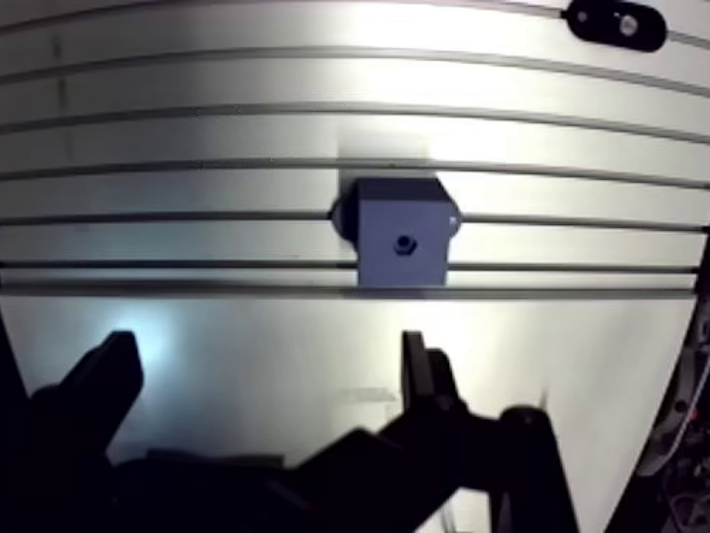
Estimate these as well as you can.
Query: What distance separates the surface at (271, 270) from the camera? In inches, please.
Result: About 20.6 inches
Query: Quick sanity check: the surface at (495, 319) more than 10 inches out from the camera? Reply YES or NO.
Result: YES
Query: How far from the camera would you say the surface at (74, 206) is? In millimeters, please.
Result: About 488 millimeters
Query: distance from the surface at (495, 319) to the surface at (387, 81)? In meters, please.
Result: About 0.257 meters
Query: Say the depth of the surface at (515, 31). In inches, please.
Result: About 17.0 inches
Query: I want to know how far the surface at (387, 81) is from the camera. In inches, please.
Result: About 17.8 inches
